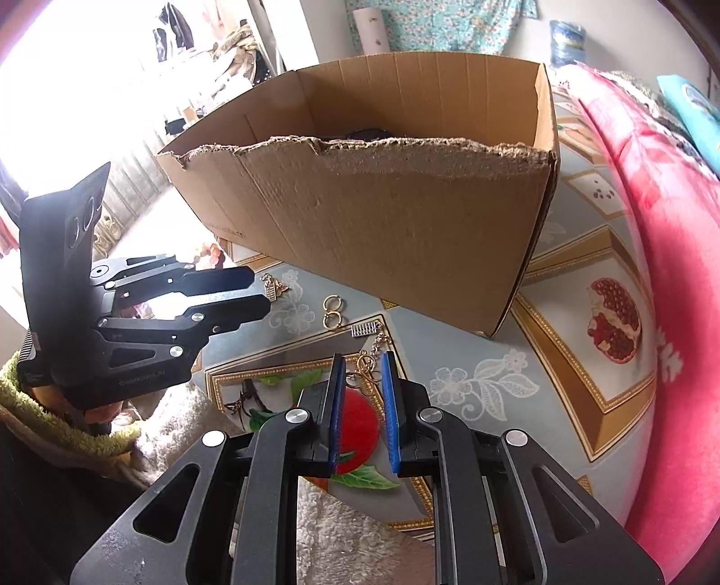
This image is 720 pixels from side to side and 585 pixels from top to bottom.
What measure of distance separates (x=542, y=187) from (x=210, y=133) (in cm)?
29.6

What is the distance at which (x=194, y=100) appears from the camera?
1.726m

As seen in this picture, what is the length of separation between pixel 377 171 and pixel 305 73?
0.314m

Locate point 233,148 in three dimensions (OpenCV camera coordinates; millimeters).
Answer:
(-69, -76, 115)

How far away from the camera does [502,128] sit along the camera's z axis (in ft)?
0.719

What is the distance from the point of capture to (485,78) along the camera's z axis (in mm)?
185

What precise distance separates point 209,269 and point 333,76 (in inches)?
10.83

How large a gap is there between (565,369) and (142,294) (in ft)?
0.877

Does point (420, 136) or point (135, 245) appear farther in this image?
point (135, 245)

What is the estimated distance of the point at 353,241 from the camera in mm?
136

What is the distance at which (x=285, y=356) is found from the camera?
0.167 m

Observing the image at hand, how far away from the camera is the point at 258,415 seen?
0.148 meters

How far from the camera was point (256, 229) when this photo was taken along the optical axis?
0.609ft

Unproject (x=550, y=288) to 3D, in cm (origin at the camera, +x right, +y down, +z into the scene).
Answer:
(11.9, -0.6, 15.3)

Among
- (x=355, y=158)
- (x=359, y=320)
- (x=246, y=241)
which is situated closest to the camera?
(x=355, y=158)

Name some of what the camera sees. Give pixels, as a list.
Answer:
- gold chain (370,356)

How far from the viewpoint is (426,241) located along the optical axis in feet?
0.358

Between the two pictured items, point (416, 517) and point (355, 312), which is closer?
point (416, 517)
